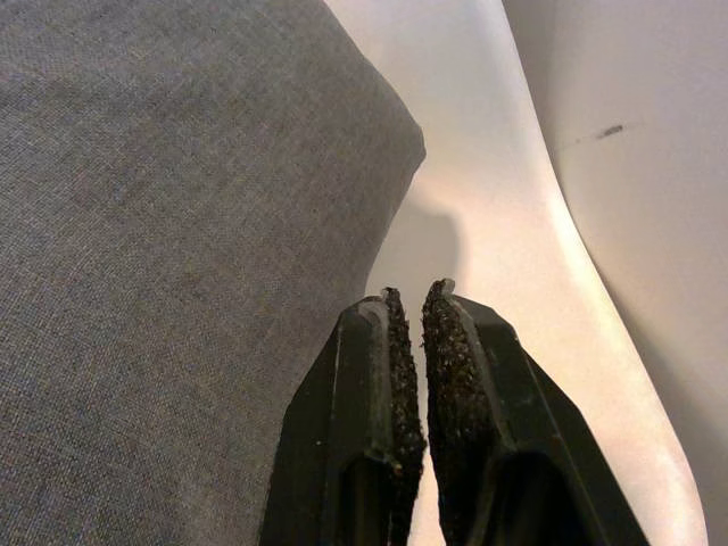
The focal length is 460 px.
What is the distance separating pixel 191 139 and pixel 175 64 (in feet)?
0.103

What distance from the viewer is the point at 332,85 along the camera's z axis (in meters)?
0.246

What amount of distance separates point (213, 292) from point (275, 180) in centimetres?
6.2

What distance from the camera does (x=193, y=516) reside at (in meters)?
0.154

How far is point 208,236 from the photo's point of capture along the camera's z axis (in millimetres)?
180

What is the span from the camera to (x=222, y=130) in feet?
0.634

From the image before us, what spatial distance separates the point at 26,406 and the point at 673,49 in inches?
13.29

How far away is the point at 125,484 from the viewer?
0.465ft

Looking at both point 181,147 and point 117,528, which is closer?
point 117,528

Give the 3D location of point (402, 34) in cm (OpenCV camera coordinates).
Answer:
(3.2, -18.6, 36.0)

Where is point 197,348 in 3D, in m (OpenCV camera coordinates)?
(-0.060, 0.028, 0.168)

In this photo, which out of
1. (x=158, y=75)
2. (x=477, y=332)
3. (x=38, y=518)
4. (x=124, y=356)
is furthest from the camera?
(x=158, y=75)

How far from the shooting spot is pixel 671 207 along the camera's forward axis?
0.293 m

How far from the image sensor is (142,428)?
149mm

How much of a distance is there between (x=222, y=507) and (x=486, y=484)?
13.1 cm

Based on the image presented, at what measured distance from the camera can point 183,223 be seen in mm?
174

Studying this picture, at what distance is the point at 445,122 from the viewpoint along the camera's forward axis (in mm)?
393

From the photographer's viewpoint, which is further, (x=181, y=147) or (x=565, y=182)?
(x=565, y=182)

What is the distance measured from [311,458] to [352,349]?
0.75 inches

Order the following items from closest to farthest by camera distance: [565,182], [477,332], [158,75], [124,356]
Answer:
[477,332]
[124,356]
[158,75]
[565,182]

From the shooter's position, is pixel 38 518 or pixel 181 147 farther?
pixel 181 147

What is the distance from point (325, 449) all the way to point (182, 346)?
4.61 inches

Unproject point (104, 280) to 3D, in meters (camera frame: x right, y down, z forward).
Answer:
(-0.084, 0.003, 0.150)
